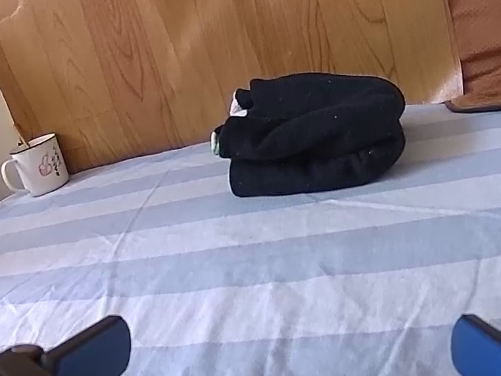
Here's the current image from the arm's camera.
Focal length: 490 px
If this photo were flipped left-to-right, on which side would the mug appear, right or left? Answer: Right.
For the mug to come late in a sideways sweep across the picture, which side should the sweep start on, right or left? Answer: Right.
